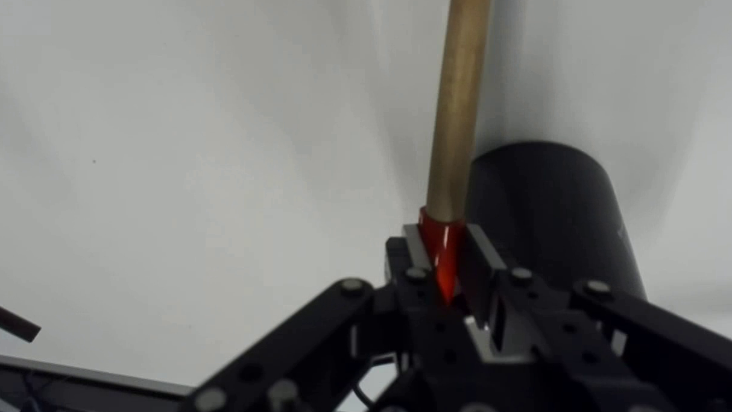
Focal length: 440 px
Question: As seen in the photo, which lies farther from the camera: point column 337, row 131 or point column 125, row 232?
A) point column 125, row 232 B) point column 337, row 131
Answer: A

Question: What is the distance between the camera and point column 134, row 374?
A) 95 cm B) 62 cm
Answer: B

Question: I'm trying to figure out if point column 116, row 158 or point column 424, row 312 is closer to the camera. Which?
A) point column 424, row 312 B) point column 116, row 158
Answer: A

